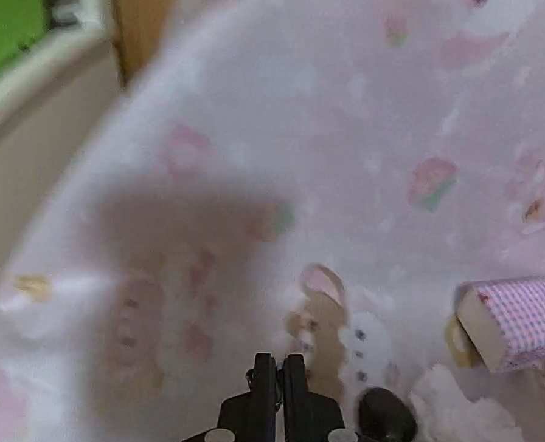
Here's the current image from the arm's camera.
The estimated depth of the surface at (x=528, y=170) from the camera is 153 mm.
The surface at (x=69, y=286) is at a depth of 192 mm.
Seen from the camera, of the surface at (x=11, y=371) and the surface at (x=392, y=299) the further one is the surface at (x=392, y=299).
